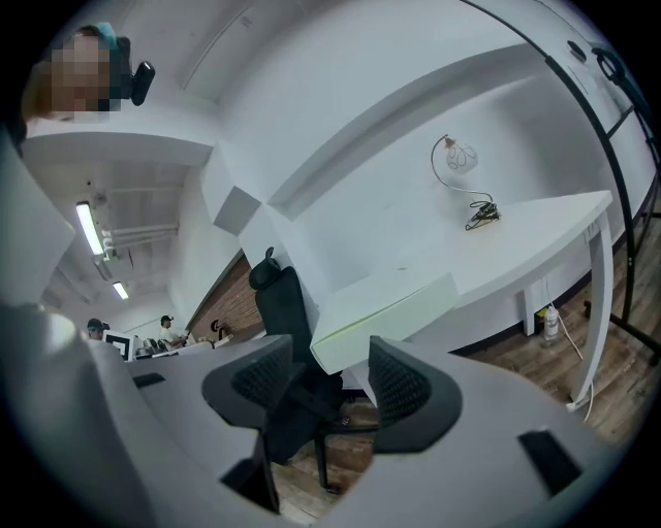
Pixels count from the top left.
Query: Which one is closer up, point 225,326 or point 472,302?
Result: point 472,302
Query: Which one is closer up, point 302,183 or point 287,155?
Result: point 287,155
Query: What's the depth to point 333,241 in centimeters?
Result: 95.8
Query: camera to point 214,186 distance pls
Report lengths in centimeters.
Result: 92.3
Query: Along the viewing direction, how far away is point 317,253 in centimeters?
Result: 102.5
